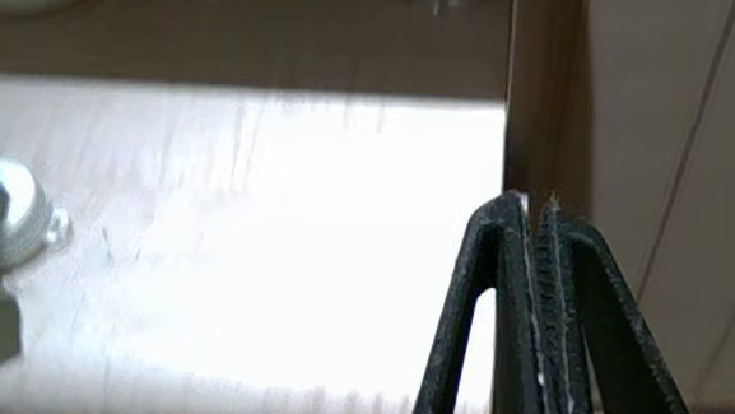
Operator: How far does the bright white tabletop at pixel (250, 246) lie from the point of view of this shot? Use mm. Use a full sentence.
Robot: The distance between the lens and the bright white tabletop at pixel (250, 246) is 433 mm.
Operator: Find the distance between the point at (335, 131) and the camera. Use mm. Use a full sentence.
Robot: The point at (335, 131) is at a depth of 485 mm.
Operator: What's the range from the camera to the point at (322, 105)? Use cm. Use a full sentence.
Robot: The distance between the lens and the point at (322, 105) is 50.2 cm.
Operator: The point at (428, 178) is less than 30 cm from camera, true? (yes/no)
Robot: no
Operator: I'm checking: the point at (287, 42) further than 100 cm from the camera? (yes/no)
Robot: no
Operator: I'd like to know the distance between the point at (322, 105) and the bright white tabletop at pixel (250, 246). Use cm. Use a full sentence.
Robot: From the point at (322, 105) to the bright white tabletop at pixel (250, 246) it is 11.2 cm.
